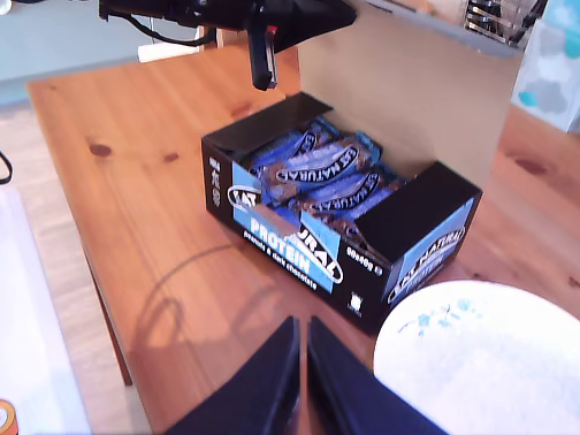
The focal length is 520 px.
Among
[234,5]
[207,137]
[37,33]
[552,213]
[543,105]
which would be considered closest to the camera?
[234,5]

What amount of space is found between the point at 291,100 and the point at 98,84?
33.6 centimetres

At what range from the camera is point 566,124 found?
2.314 feet

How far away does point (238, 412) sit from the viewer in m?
0.09

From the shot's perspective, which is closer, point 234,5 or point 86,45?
point 234,5

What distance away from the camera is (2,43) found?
6.042 feet

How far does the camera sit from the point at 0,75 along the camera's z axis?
1.90 m

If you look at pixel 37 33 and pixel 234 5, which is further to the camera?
pixel 37 33

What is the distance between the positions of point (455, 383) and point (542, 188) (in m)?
0.31

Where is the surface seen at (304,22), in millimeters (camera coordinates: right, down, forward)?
(11, -153, 410)

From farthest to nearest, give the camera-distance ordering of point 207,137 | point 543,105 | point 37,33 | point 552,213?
1. point 37,33
2. point 543,105
3. point 552,213
4. point 207,137

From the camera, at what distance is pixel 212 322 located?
1.486ft

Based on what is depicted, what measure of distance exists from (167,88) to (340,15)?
1.254 ft

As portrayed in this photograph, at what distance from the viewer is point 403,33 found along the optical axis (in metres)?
0.42

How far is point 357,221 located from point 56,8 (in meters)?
1.83

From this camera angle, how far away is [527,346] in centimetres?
43.5

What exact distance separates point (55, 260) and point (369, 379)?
1492 millimetres

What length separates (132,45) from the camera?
2052 mm

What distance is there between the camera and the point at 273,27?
1.282ft

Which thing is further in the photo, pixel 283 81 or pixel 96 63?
pixel 96 63

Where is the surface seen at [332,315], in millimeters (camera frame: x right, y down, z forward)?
(38, 88, 465)

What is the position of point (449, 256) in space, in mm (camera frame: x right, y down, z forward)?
(151, 37, 492)

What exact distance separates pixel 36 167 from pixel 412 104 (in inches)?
62.20
